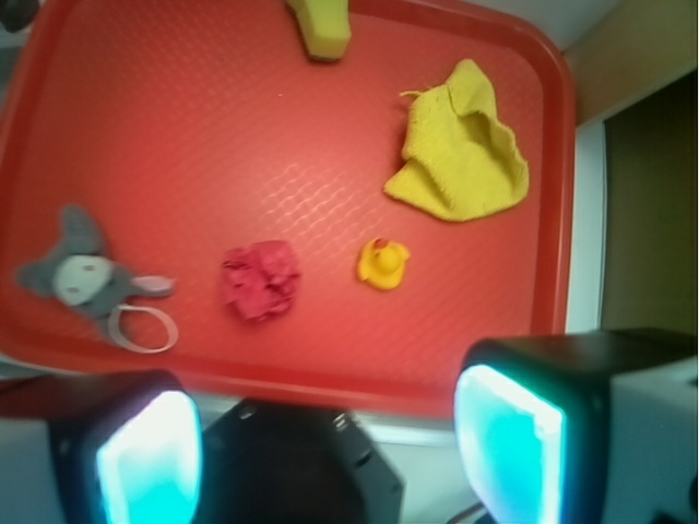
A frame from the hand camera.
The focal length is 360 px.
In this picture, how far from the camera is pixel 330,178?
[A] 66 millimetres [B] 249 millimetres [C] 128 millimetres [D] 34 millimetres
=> B
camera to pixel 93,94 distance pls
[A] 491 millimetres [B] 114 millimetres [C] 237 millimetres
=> C
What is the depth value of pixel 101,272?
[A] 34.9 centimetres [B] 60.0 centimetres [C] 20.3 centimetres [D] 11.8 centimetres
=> C
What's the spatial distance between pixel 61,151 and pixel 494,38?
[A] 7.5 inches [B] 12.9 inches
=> B
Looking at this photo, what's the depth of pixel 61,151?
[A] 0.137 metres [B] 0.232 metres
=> B
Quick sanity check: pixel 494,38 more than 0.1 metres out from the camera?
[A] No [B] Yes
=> B
